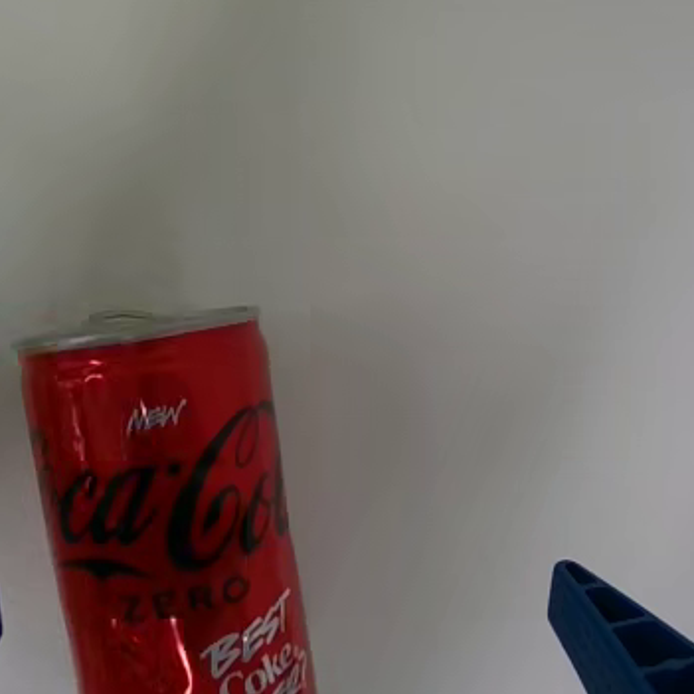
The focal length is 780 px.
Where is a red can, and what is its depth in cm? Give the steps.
Position in the image: (174, 566)
Opposite edges: (60, 586), (293, 552)
Span in the image = √((293 - 60)² + (586 - 552)²) = 235 px
Actual span ≈ 4.8 cm
Depth = focal length · actual span / span in the image = 780 · 4.8 / 235 = 15.9 cm
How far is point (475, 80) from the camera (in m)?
0.213
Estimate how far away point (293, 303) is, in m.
0.204
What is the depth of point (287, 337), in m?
0.205
